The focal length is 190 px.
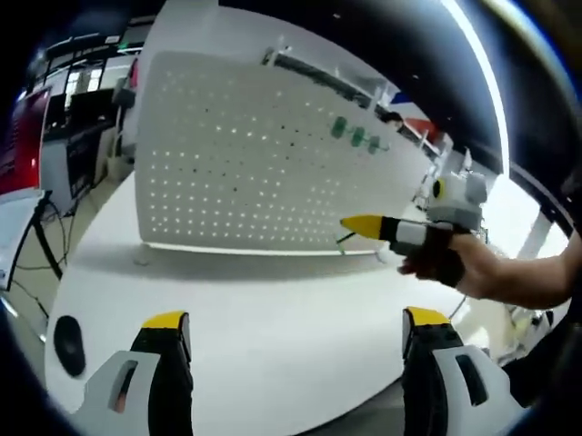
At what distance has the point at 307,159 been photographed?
34.5 cm

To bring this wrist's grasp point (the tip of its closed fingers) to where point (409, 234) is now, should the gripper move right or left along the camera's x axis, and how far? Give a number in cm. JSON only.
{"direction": "right", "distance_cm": 12.5}

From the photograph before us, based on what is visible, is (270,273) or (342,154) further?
(270,273)

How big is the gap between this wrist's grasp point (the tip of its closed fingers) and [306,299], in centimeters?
27.5

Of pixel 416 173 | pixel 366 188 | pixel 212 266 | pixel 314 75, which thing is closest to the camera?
pixel 212 266

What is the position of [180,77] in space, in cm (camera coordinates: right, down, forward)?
(-16.7, -21.3, 18.7)

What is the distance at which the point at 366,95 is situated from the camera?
2.15 m

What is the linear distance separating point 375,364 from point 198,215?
1.455ft

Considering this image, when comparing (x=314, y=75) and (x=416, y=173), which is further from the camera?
(x=314, y=75)

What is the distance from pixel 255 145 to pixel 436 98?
398.5 cm

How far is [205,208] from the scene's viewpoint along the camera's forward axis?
1.086 ft

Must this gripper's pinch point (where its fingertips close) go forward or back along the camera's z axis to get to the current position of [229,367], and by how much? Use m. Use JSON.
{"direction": "forward", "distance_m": 0.086}

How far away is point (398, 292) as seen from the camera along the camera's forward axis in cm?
48.1

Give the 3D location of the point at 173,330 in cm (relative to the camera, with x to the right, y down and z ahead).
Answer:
(-6.0, 5.4, 7.1)

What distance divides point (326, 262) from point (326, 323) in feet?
0.62

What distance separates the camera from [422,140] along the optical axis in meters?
2.86

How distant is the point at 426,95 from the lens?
238.3cm

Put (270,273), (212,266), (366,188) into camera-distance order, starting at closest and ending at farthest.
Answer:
(212,266) → (270,273) → (366,188)

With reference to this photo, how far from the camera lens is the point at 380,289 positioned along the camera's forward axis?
0.48 metres

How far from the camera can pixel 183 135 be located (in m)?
0.24

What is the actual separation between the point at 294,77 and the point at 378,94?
2.76 metres

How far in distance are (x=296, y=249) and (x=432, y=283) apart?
1.866 ft

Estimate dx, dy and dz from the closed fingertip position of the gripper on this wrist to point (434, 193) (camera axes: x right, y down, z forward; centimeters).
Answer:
(17.9, -8.6, 7.1)

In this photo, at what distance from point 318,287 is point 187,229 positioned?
0.31 meters

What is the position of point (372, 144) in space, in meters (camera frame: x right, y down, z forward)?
(0.169, -0.167, 0.371)

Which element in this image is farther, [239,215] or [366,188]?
[366,188]

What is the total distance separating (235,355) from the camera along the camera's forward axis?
0.754 feet
